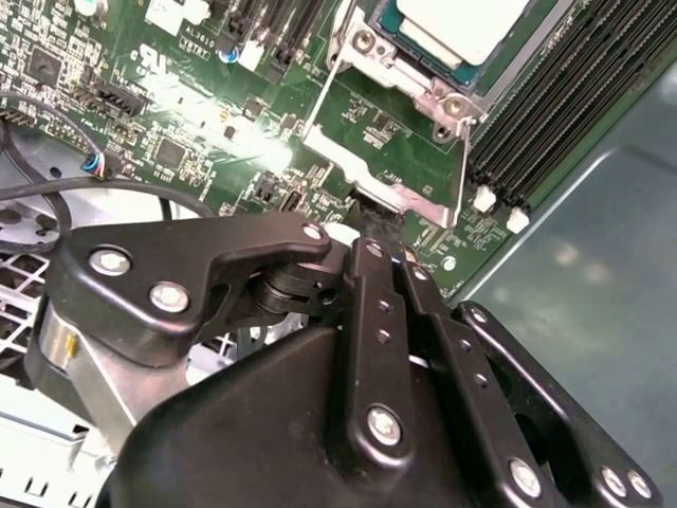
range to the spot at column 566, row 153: 19 centimetres
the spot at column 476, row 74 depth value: 17 centimetres
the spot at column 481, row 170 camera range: 19 centimetres
